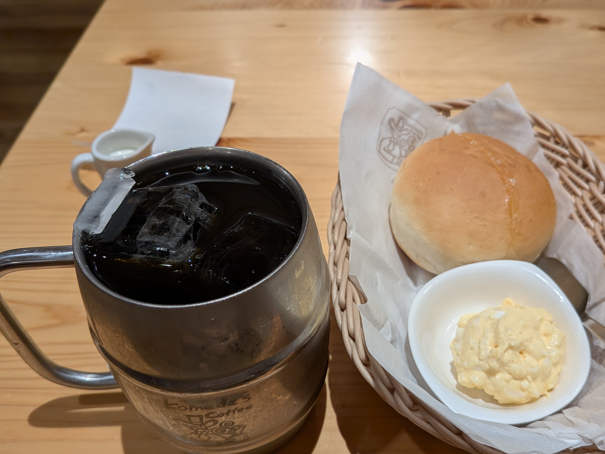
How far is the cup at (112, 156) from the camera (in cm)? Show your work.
Opposite edges: (75, 185), (152, 133)
True span ~ 6.1 cm
Apparent span = sqrt((152 - 75)**2 + (185 - 133)**2) = 93 px
Focal length ~ 540 px
Depth = focal length * true span / apparent span = 540 * 6.1 / 93 = 35.4 cm
